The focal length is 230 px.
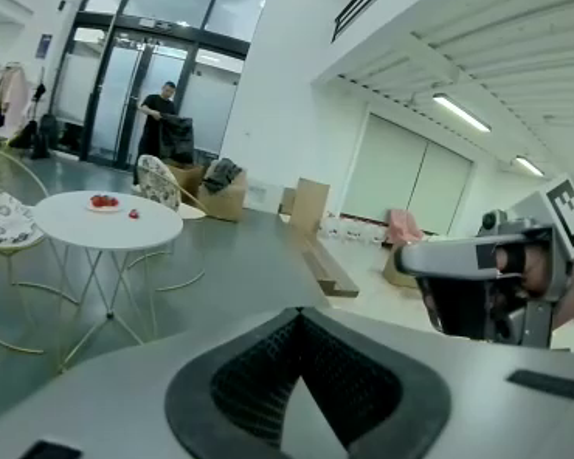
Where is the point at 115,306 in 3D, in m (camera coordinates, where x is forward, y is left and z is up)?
(1.121, 0.927, -0.442)

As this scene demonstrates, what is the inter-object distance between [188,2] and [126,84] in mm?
1848

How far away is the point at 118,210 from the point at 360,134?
13.558ft

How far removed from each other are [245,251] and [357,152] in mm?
2935

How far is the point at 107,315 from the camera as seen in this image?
1.022 m

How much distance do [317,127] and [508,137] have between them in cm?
350.8

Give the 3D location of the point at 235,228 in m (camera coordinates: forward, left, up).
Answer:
(2.867, 0.638, 0.003)

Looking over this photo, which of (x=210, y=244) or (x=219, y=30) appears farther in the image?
(x=219, y=30)

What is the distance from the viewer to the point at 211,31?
10.087ft

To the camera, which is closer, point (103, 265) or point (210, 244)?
point (103, 265)

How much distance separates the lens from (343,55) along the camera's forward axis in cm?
237.3

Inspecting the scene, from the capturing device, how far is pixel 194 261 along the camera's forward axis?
187.9 cm

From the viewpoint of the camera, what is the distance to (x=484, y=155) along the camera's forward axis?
4.714 metres

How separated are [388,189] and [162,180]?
4.417 m

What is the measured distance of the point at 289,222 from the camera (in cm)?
405.0

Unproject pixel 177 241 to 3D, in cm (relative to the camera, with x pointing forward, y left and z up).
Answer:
(209.1, 101.2, -12.4)

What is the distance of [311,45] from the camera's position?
3.254 meters

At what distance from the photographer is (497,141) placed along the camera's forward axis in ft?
11.912

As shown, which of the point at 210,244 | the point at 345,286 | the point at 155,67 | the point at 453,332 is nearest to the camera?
the point at 453,332

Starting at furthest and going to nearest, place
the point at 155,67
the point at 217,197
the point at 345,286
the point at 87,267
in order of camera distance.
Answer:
the point at 155,67 → the point at 217,197 → the point at 345,286 → the point at 87,267

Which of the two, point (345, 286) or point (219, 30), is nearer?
point (345, 286)

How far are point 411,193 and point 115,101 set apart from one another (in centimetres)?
615.9

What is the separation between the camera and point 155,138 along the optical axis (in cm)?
295.7
